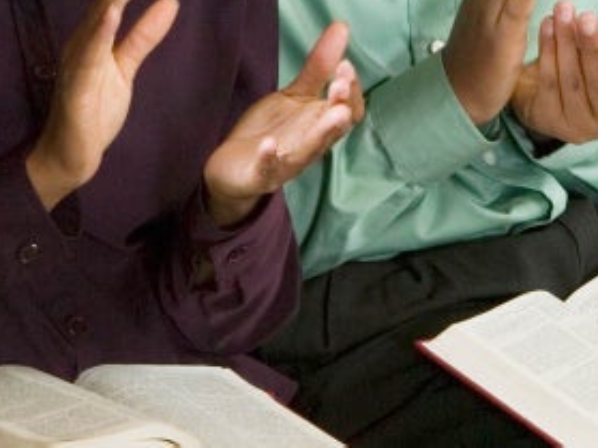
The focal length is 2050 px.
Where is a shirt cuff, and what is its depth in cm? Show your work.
Location: (425, 123)
Edges: (391, 80), (459, 166)
Span in pixels = √((459 − 391)² + (166 − 80)²) = 110 px
True span ≈ 8.0 cm
Depth = focal length × true span / span in pixels = 2050 × 8.0 / 110 = 149.1 cm
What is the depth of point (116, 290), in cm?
141.3
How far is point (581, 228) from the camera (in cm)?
157.4
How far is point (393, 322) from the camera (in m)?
1.497
